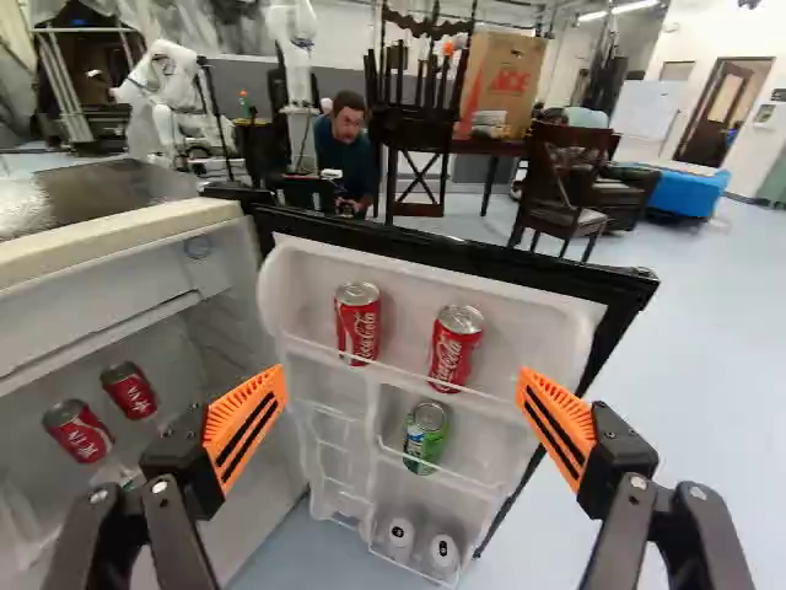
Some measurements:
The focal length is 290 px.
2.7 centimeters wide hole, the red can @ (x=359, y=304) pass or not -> no
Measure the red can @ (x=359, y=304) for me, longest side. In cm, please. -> approx. 9.2 centimeters
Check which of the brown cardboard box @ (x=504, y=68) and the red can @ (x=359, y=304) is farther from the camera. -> the brown cardboard box
